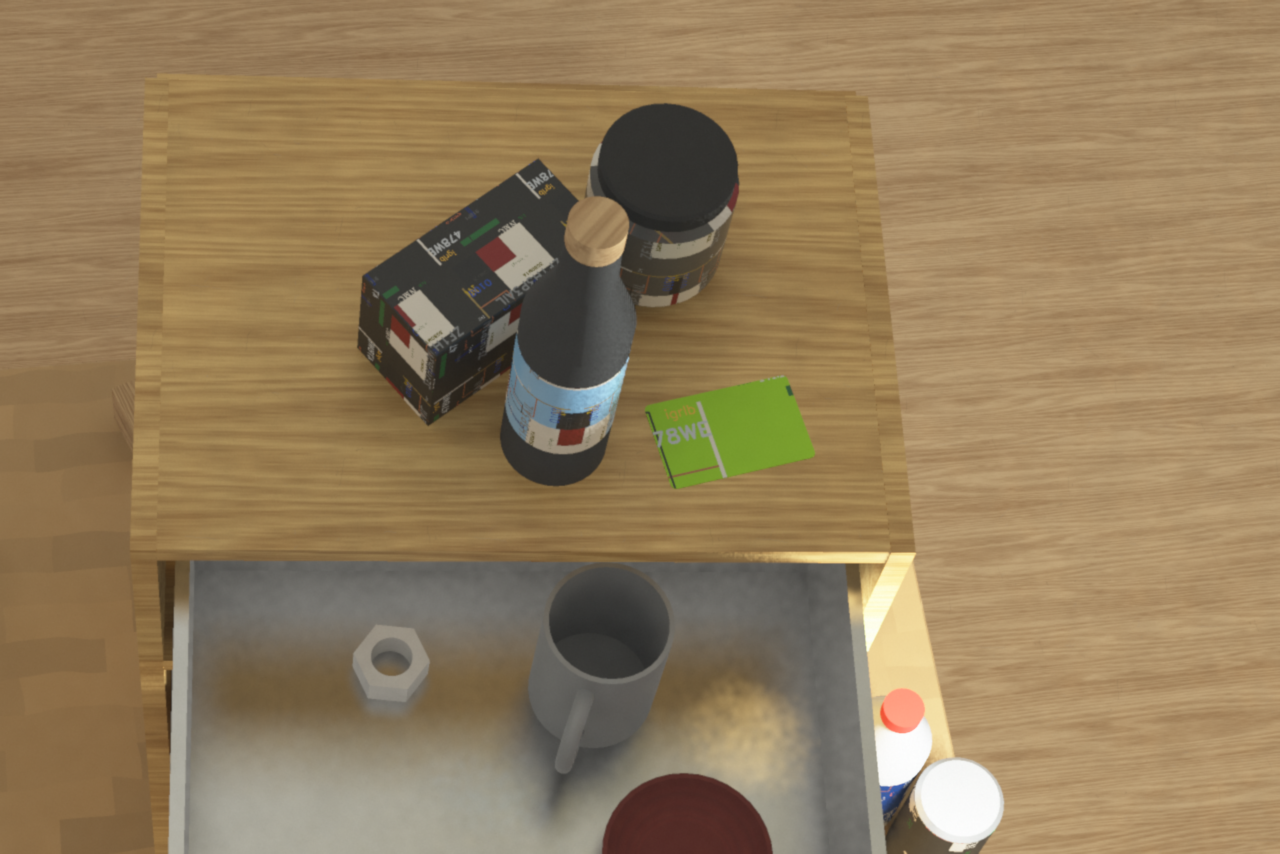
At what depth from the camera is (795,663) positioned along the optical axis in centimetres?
172.7

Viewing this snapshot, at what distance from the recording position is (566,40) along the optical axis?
3560mm

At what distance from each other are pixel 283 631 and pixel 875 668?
2.274ft

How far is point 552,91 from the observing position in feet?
5.62

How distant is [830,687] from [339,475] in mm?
319

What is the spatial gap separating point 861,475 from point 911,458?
68.47 inches

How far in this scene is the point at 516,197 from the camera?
1579 millimetres

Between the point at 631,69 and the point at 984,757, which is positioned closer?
the point at 984,757

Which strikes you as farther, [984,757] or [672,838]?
[984,757]

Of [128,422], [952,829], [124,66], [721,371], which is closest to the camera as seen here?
[721,371]

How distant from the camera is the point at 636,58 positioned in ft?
11.68

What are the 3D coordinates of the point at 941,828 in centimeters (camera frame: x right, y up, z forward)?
(21.7, -29.0, 207.6)

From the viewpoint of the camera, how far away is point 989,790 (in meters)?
2.09

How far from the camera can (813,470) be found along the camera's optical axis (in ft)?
5.30

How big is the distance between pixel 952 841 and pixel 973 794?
3.9cm

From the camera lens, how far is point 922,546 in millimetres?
3297

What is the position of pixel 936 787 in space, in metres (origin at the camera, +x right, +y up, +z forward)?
(0.215, -0.262, 2.090)

